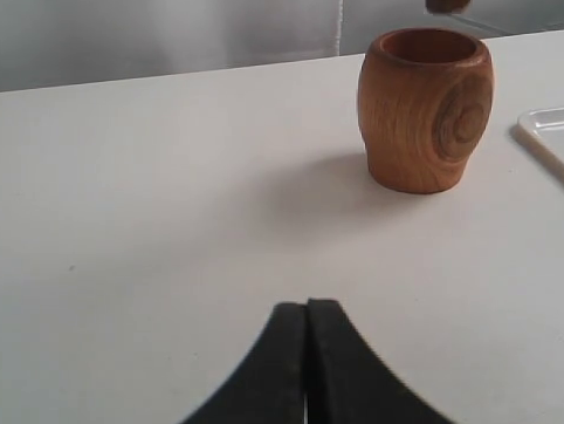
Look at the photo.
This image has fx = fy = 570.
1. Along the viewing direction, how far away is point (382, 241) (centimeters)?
About 38.8 cm.
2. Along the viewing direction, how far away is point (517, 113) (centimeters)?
About 50.2 cm.
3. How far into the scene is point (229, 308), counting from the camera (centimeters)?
About 36.7 cm.
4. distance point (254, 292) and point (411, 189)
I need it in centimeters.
About 14.0 cm.
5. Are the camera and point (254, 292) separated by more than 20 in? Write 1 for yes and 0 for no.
0
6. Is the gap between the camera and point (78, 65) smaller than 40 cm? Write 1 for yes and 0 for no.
0
